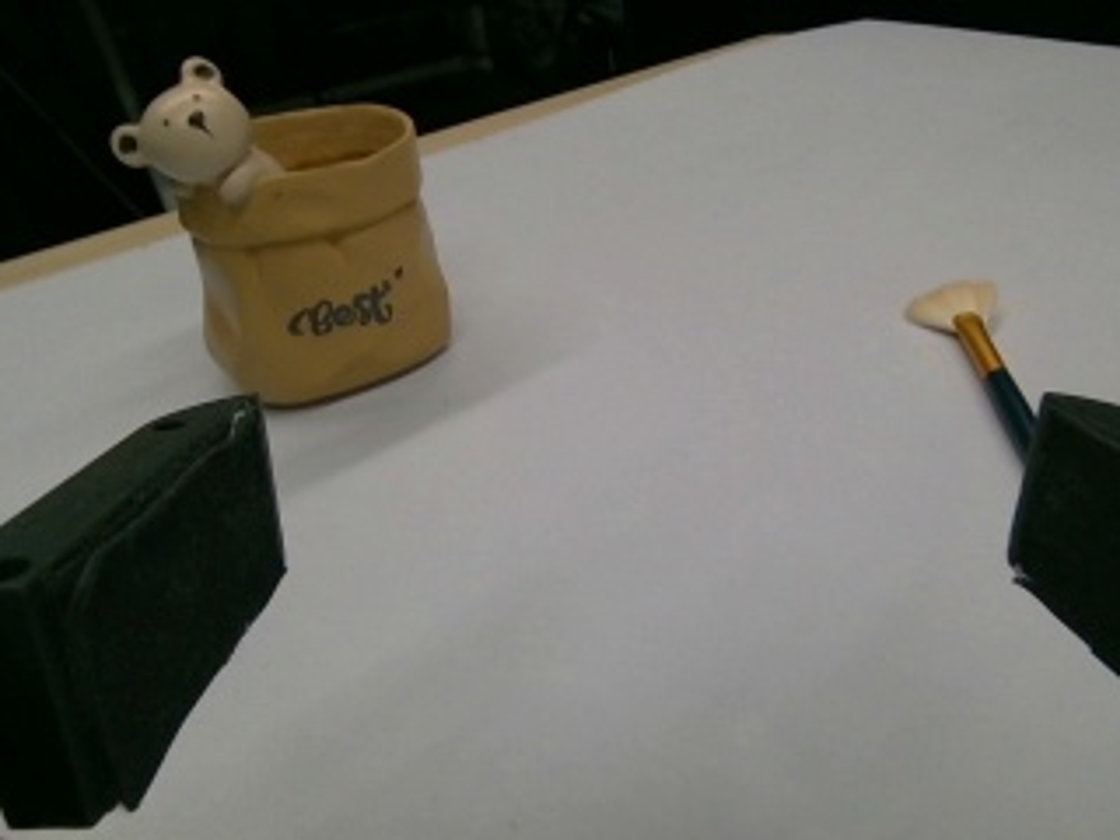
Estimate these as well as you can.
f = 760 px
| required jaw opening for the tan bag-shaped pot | 6.9 cm |
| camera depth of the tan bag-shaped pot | 22.5 cm |
